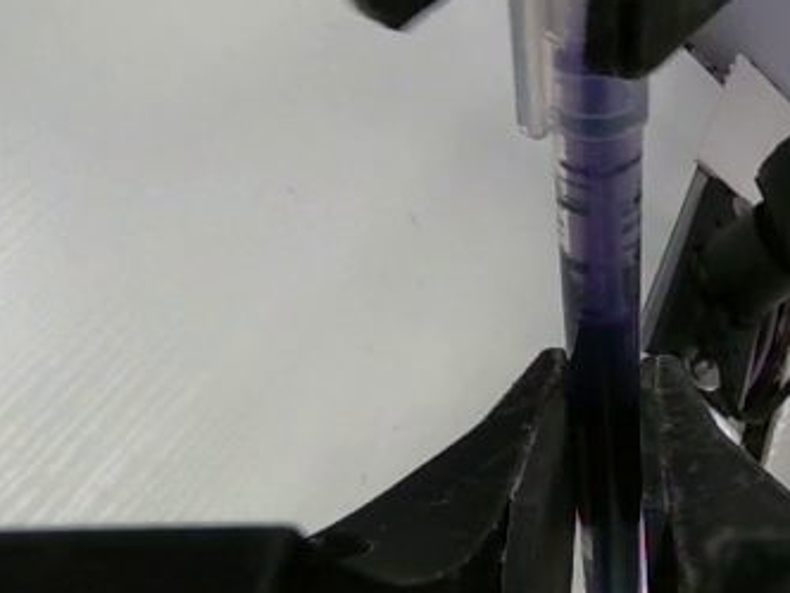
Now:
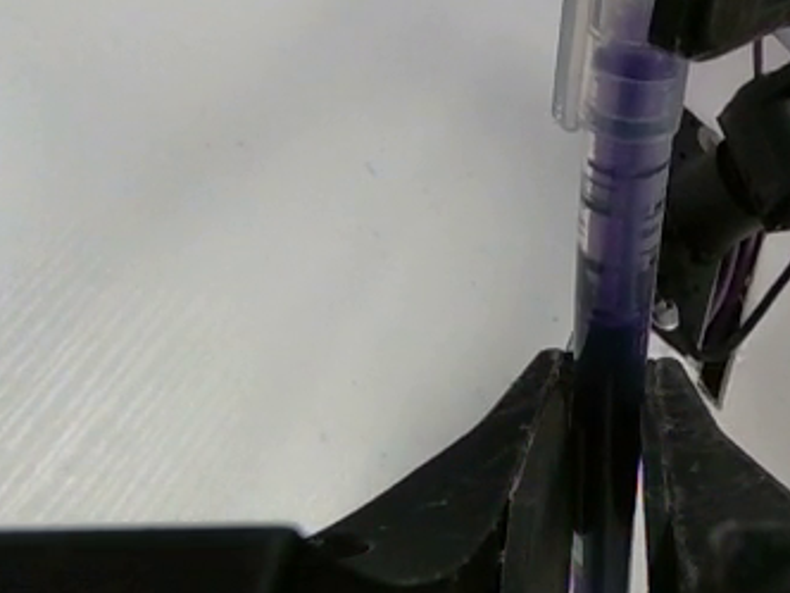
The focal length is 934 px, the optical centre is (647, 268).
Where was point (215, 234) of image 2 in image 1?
[262, 274]
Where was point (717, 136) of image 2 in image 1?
[753, 201]
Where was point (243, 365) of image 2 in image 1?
[287, 402]
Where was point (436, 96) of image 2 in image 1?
[478, 155]
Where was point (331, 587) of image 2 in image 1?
on the gripper
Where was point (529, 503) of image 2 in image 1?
on the gripper
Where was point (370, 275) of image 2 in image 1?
[412, 321]
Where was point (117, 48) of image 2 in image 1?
[176, 96]
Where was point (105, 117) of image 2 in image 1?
[162, 158]
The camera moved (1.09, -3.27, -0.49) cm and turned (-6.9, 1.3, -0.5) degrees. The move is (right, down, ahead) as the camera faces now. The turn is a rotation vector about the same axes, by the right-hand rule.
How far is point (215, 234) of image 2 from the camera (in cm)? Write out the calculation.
In image 1: (262, 274)
Lens distortion: small
Without the rotation = (262, 274) rotated by (6.9, -1.3, 0.5) degrees = (235, 157)
Parallax in y = 157 - 234 = -77 px
Pixels from centre = 157 - 268 = -111 px
Depth = (focal length * move down - pixels from centre * move ahead) / parallax = (934 * (-3.27) - (-111) * (-0.49)) / (-77) = (-3054.18 - 54.39) / (-77) = -3108.57 / (-77) = 40.4 cm
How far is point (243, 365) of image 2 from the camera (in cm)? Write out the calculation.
In image 1: (287, 402)
Lens distortion: small
Without the rotation = (287, 402) rotated by (6.9, -1.3, 0.5) degrees = (265, 286)
Parallax in y = 286 - 365 = -79 px
Pixels from centre = 286 - 268 = 18 px
Depth = (focal length * move down - pixels from centre * move ahead) / parallax = (934 * (-3.27) - 18 * (-0.49)) / (-79) = (-3054.18 - (-8.82)) / (-79) = -3045.36 / (-79) = 38.5 cm
